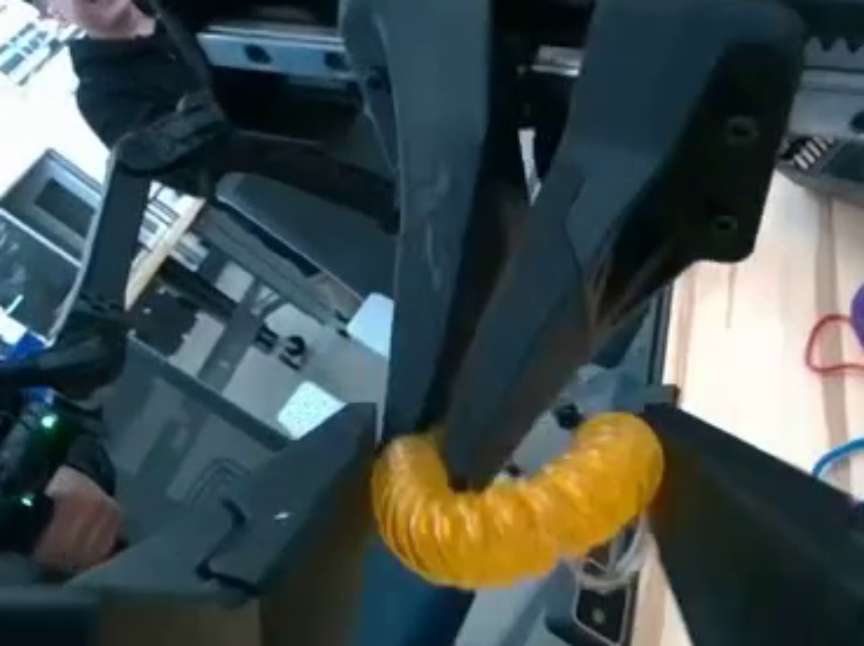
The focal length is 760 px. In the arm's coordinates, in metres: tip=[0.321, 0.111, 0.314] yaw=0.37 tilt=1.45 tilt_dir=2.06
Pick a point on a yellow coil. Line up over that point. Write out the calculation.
Yellow coil: at (476, 541)
Where the gripper would land: (513, 432)
Offset right in the picture ≈ -0.001 m
Offset up in the picture ≈ -0.024 m
Picture right, in the arm's axes = (cos(yaw), sin(yaw)) = (cos(0.37), sin(0.37)) = (0.932, 0.362)
Picture up, in the arm's axes = (-sin(yaw), cos(yaw)) = (-0.362, 0.932)
Move = offset right · picture right + offset up · picture up = -0.001 · (0.932, 0.362) + (-0.024) · (-0.362, 0.932) = (0.008, -0.023) m
Goal = tip + move = (0.321, 0.111) + (0.008, -0.023) = (0.329, 0.088) m
Length of the move = √(0.008² + (-0.023)²) = 0.024 m
Lined up to begin with (within 0.02 m)? 0.024 ≥ 0.02, so no
